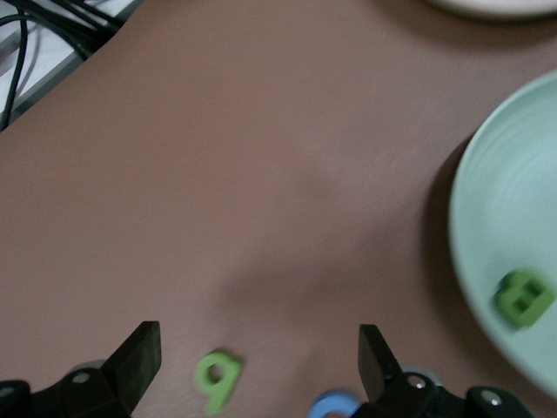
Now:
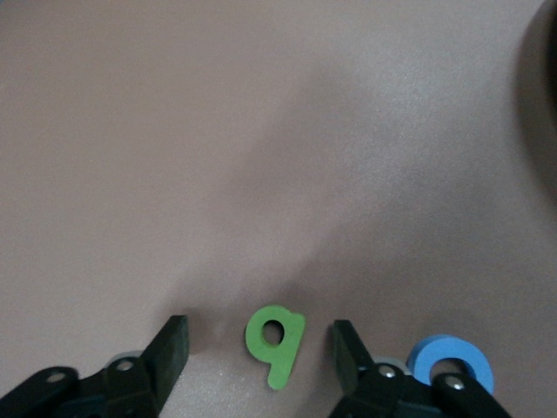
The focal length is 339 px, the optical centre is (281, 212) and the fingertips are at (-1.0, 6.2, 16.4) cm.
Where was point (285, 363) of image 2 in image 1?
[220, 398]
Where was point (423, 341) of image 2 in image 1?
[320, 396]
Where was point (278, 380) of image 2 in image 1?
[214, 409]
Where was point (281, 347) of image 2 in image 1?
[218, 386]
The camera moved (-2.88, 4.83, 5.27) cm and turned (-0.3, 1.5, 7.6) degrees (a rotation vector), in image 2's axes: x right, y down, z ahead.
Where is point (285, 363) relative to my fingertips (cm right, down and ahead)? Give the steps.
Match in image 1: (220, 398)
Lens distortion: small
Without the rotation = (220, 398) rotated by (0.3, -1.5, -7.6) degrees = (236, 403)
Disparity in x = 236 - 285 = -49 px
Pixels from centre = 236 - 281 = -45 px
Depth = (focal length * move right - pixels from centre * move ahead) / disparity = (339 * (-2.88) - (-45) * 5.27) / (-49) = (-976.32 - (-237.15)) / (-49) = -739.17 / (-49) = 15.1 cm
Right of the camera = (x - centre x) * depth / focal length = (285 - 281) * 15.1 / 339 = 0.2 cm
Down from the camera = (y - centre y) * depth / focal length = (363 - 212) * 15.1 / 339 = 6.7 cm
From the fingertips = (right, down, depth) - fingertips = (0.2, 6.7, 15.1) - (-1.0, 6.2, 16.4) = (1.2, 0.5, -1.3) cm
Between the fingers? yes
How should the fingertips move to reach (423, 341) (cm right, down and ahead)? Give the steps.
Match in image 1: (320, 396)
Lens distortion: small
Without the rotation = (320, 396) rotated by (0.3, -1.5, -7.6) degrees = (335, 387)
Disparity in x = 335 - 423 = -88 px
Pixels from centre = 335 - 281 = 54 px
Depth = (focal length * move right - pixels from centre * move ahead) / disparity = (339 * (-2.88) - 54 * 5.27) / (-88) = (-976.32 - 284.58) / (-88) = -1260.9 / (-88) = 14.3 cm
Right of the camera = (x - centre x) * depth / focal length = (423 - 281) * 14.3 / 339 = 6.0 cm
Down from the camera = (y - centre y) * depth / focal length = (341 - 212) * 14.3 / 339 = 5.4 cm
From the fingertips = (right, down, depth) - fingertips = (6.0, 5.4, 14.3) - (-1.0, 6.2, 16.4) = (7.0, -0.8, -2.1) cm
Between the fingers? no
